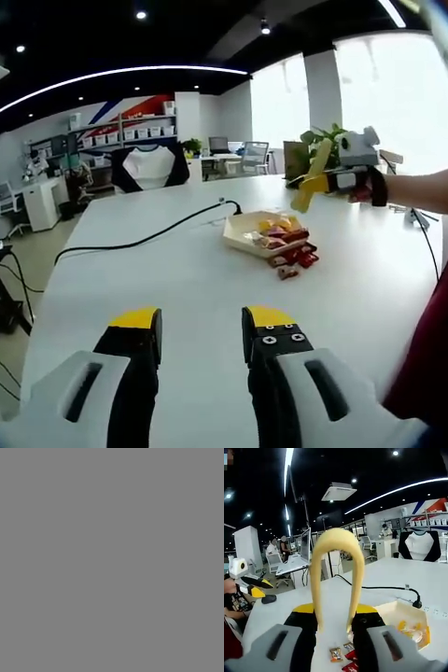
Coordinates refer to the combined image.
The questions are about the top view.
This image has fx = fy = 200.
Input: Taking 1.1 meters as the threshold, is the shallow cream container at <259, 231> beyond it from the camera?
a) No
b) Yes
Output: a) No
Input: How far does the point at <284, 120> lie from the point of view of this shot?
a) 3.04 meters
b) 1.24 meters
c) 4.77 meters
d) 1.94 meters
Output: a) 3.04 meters
Input: depth check: the point at <252, 70> vs the white table at <179, 280>, which is farther
a) the white table at <179, 280>
b) the point at <252, 70>
Output: b) the point at <252, 70>
Input: Camera-to-point at <358, 194> range?
a) 0.30 meters
b) 0.18 meters
c) 0.51 meters
Output: a) 0.30 meters
Input: What is the distance between the shallow cream container at <259, 231> and the point at <252, 70>, measured point to point?
a) 2.62 meters
b) 4.20 meters
Output: b) 4.20 meters
